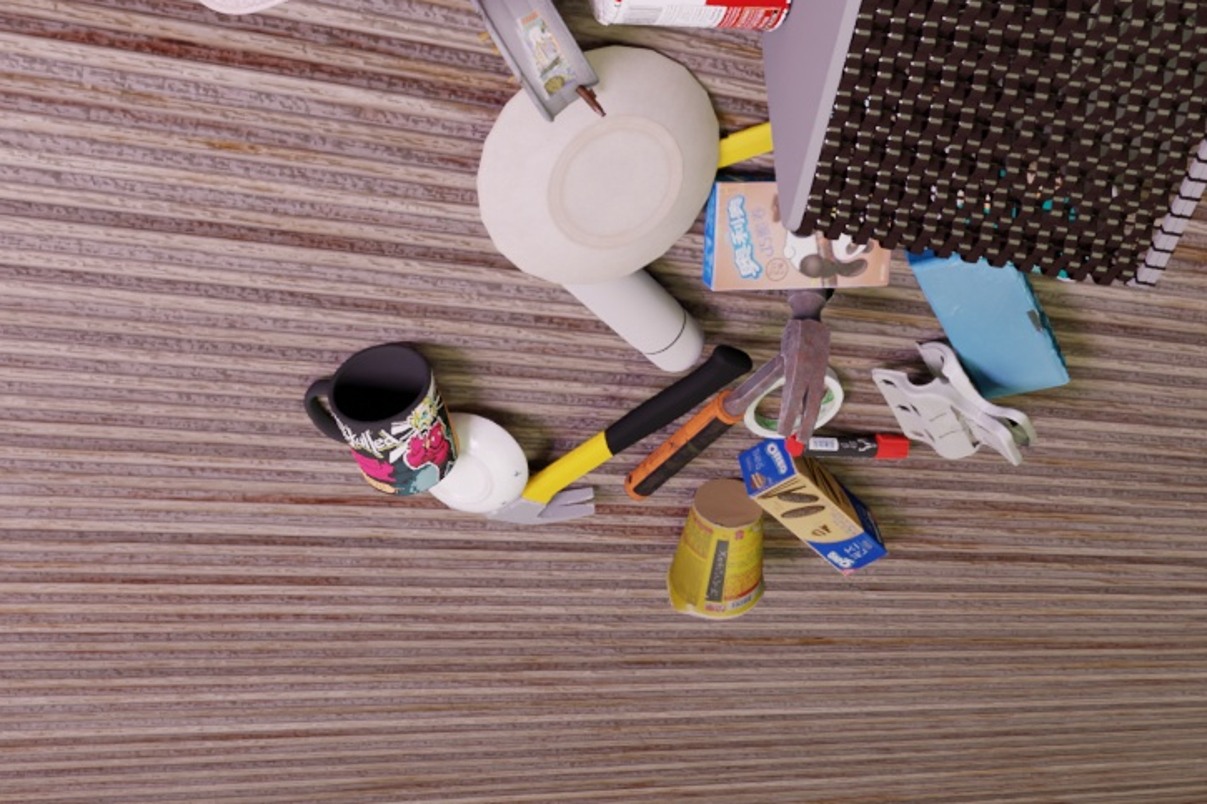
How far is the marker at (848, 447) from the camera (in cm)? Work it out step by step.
Edge pixels: (787, 446), (910, 446)
Physical size across the line of sight ≈ 11.8 cm
Size in the image = 910 - 787 = 123 px
Focal length ≈ 1530 px
Depth = focal length * physical size / size in the image = 1530 * 11.8 / 123 = 146.8 cm
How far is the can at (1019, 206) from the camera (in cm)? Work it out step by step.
Edge pixels: (906, 246), (1130, 274)
Physical size across the line of sight ≈ 18.0 cm
Size in the image = sqrt((1130 - 906)^2 + (274 - 246)^2) = 226 px
Depth = focal length * physical size / size in the image = 1530 * 18.0 / 226 = 121.9 cm
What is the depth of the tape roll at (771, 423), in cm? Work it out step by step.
Edge pixels: (742, 416), (845, 393)
Physical size across the line of sight ≈ 9.8 cm
Size in the image = sqrt((845 - 742)^2 + (416 - 393)^2) = 106 px
Depth = focal length * physical size / size in the image = 1530 * 9.8 / 106 = 141.5 cm
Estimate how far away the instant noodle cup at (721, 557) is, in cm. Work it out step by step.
Edge pixels: (718, 478), (718, 619)
Physical size across the line of sight ≈ 13.9 cm
Size in the image = 619 - 478 = 141 px
Depth = focal length * physical size / size in the image = 1530 * 13.9 / 141 = 150.8 cm
